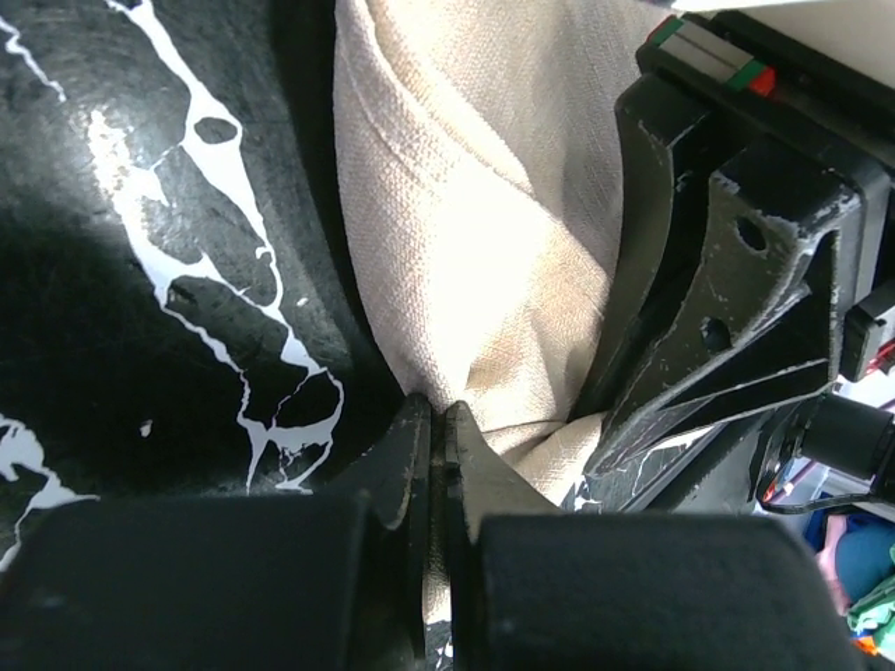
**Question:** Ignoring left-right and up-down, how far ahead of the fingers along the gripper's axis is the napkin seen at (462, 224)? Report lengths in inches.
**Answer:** 0.7 inches

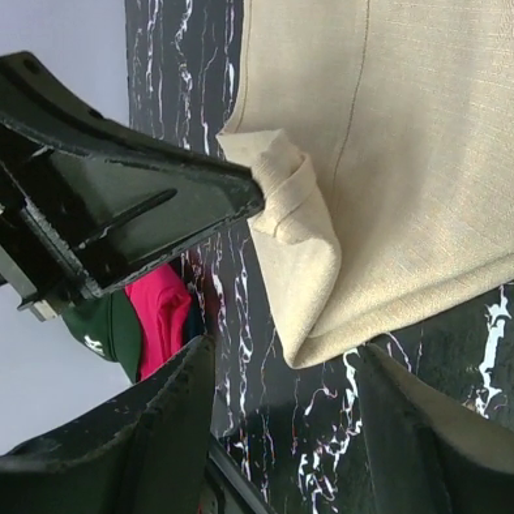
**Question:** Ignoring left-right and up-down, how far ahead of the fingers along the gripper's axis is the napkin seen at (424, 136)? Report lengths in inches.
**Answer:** 5.0 inches

